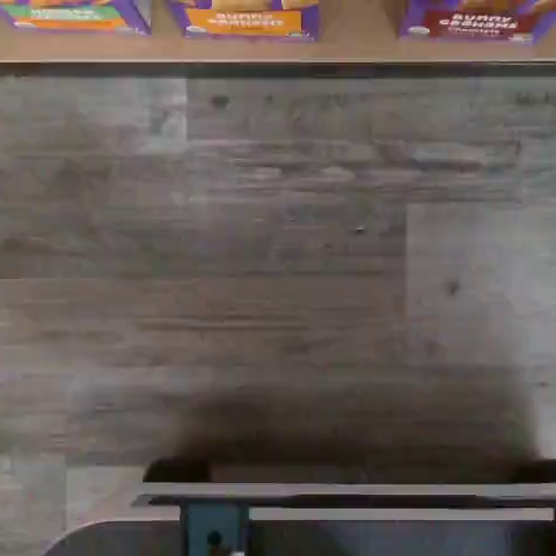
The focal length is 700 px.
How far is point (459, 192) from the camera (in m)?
0.785
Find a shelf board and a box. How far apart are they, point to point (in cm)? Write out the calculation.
Shelf board: at (359, 35), depth ~ 71.7 cm
Box: at (285, 20), depth ~ 65.5 cm
Difference in the image plane ~ 7.6 cm
Depth difference = 71.7 - 65.5 = 6.2 cm
Total distance = sqrt(difference in the image plane**2 + depth difference**2) = sqrt(7.6**2 + 6.2**2) = 9.8 cm
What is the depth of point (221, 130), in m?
0.791
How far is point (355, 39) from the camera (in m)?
0.718
